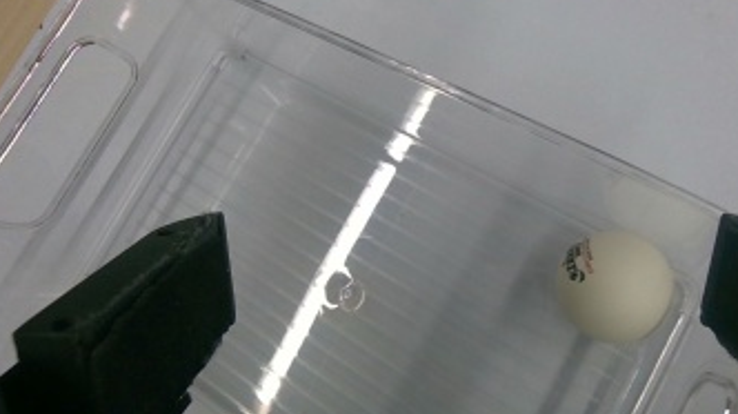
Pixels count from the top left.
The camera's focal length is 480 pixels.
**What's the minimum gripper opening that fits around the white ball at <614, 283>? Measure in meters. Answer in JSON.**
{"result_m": 0.038}

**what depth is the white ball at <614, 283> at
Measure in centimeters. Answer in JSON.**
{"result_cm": 16.0}

